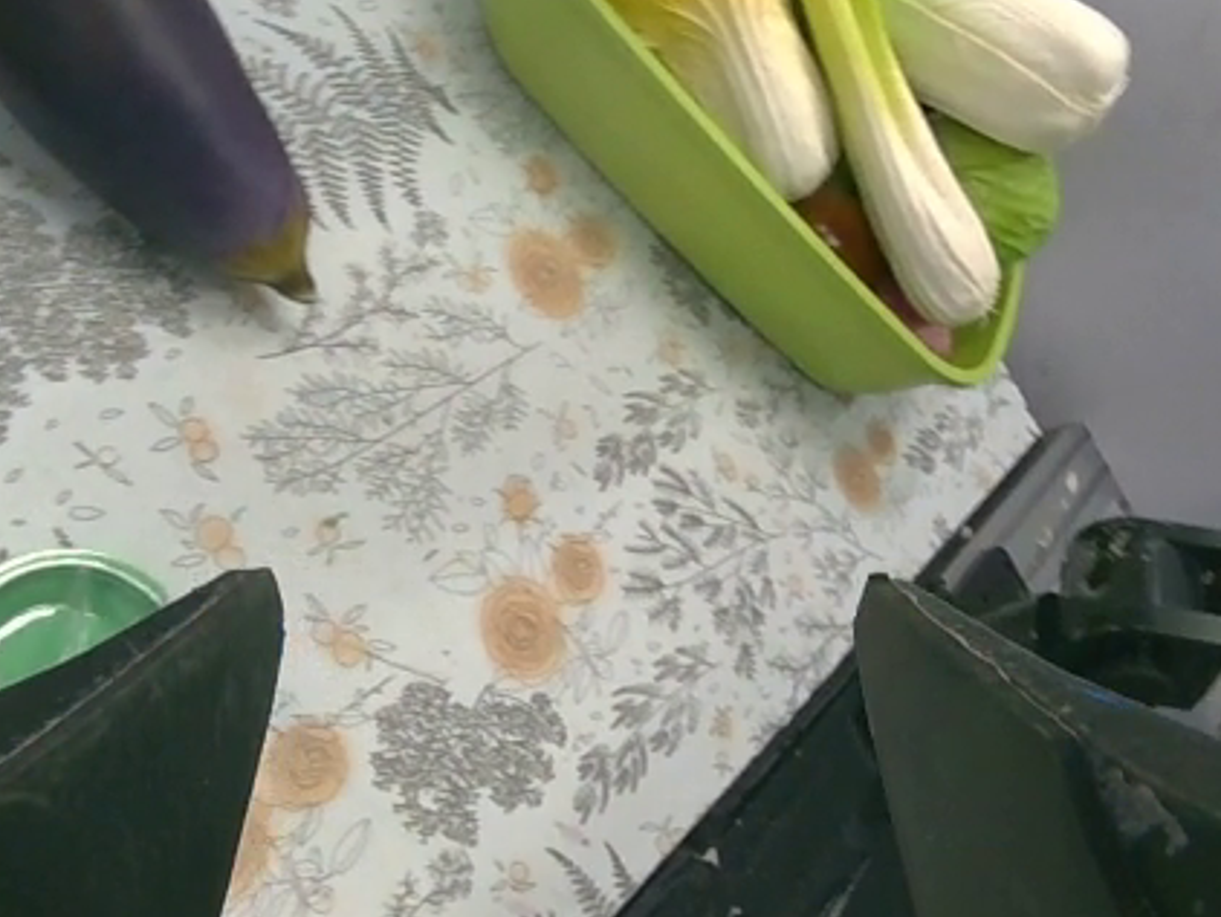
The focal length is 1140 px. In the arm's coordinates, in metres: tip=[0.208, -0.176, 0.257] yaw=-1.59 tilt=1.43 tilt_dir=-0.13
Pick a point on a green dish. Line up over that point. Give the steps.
Green dish: pixel (44, 606)
Where the gripper would land: (30, 854)
Offset right in the picture ~ -0.014 m
Offset up in the picture ~ 0.066 m
Picture right, in the arm's axes = (cos(yaw), sin(yaw)) = (cos(-1.59), sin(-1.59)) = (-0.019, -1.000)
Picture up, in the arm's axes = (-sin(yaw), cos(yaw)) = (1.000, -0.019)
Move = offset right * picture right + offset up * picture up = -0.014 * (-0.019, -1.000) + 0.066 * (1.000, -0.019) = (0.066, 0.013) m
Target = tip + move = (0.208, -0.176) + (0.066, 0.013) = (0.274, -0.163) m
Distance to move = sqrt(0.066**2 + 0.013**2) = 0.067 m
Lined up before moving (within 0.02 m)? 0.067 >= 0.02, so no
